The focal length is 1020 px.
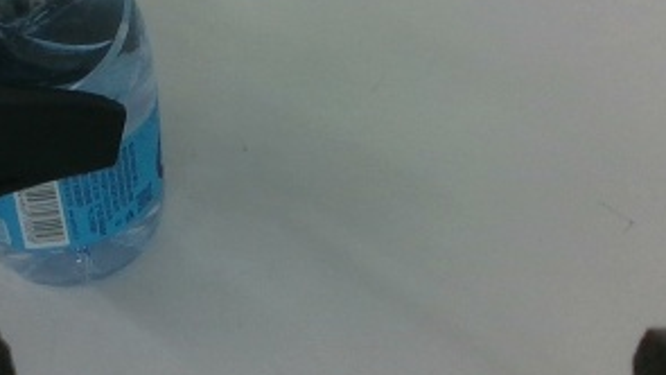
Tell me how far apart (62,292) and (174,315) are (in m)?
0.04

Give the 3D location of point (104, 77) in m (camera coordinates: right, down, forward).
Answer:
(-0.065, -0.031, 0.285)

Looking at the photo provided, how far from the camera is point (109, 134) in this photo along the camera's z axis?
281 mm

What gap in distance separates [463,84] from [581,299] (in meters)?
0.12

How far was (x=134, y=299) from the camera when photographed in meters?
0.35

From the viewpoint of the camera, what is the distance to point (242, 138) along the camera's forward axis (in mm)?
406

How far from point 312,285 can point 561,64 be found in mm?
168

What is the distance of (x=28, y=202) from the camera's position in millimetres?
304

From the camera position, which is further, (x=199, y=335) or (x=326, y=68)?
(x=326, y=68)

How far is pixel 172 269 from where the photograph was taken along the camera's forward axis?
35.8 cm

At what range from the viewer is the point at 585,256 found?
1.237ft

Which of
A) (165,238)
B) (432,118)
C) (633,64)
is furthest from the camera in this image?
(633,64)

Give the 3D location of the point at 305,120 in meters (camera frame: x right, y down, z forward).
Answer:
(-0.011, -0.027, 0.416)

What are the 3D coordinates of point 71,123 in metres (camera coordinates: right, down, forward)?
(-0.071, -0.017, 0.271)

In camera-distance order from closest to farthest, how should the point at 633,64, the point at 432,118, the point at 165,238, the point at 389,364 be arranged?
the point at 389,364
the point at 165,238
the point at 432,118
the point at 633,64

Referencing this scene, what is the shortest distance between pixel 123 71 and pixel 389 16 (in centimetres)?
20.3

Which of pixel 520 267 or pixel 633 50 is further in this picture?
pixel 633 50

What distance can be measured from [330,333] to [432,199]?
0.245ft

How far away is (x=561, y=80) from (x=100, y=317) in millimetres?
223

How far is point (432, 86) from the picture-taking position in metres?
0.44

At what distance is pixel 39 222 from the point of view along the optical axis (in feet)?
1.03

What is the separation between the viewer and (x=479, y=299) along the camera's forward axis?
1.181ft
